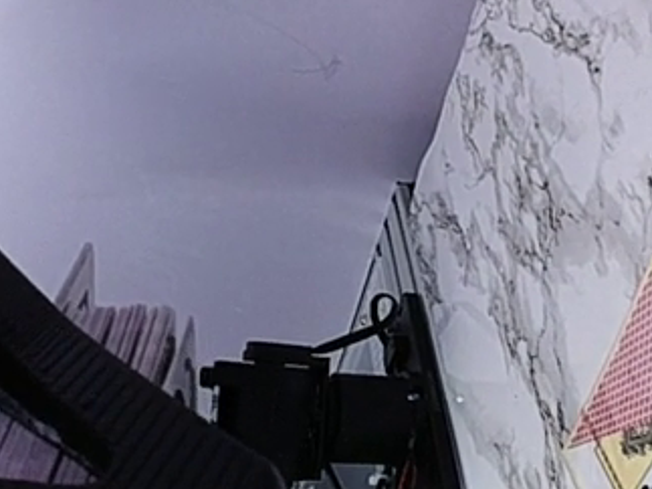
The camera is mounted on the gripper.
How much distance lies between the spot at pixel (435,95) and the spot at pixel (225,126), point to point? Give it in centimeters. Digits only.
17.4
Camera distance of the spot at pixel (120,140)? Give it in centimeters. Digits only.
55.6
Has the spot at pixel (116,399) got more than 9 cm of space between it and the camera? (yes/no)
No
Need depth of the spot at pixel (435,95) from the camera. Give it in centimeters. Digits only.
55.7
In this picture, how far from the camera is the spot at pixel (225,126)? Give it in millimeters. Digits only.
557
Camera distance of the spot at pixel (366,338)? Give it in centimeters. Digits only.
57.1
